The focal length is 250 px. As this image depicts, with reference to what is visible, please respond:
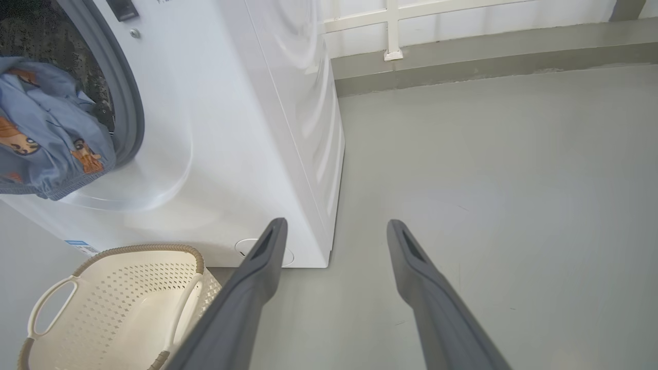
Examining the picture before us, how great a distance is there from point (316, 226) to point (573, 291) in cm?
40.6

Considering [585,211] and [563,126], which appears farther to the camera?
[563,126]

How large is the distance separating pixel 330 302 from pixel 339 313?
2.5cm

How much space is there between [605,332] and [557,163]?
357mm

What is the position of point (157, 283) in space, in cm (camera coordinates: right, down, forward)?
(-36.8, 21.3, 52.5)

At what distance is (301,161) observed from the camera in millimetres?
359

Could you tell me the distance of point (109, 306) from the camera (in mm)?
491

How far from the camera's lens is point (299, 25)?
1.231 feet

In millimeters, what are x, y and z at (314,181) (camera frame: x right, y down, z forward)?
(-25, -3, 416)

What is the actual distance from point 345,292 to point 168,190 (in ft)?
1.106

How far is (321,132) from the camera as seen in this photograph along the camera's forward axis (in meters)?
0.471

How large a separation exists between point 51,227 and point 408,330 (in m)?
0.718

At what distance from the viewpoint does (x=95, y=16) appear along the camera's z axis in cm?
21.7

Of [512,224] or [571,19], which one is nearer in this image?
[512,224]

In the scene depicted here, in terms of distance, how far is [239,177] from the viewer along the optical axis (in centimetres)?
31.9

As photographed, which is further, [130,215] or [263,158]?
[130,215]

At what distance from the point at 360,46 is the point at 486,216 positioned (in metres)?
0.827

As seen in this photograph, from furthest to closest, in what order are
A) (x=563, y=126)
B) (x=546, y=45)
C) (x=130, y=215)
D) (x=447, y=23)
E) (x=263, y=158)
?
(x=447, y=23) → (x=546, y=45) → (x=563, y=126) → (x=130, y=215) → (x=263, y=158)

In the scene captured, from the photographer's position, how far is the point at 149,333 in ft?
1.599

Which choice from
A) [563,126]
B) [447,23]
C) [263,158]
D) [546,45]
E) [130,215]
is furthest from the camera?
[447,23]

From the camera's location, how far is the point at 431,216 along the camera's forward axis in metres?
0.525

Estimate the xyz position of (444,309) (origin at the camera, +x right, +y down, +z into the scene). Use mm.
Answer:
(29, 32, 64)

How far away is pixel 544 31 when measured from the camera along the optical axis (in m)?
0.891
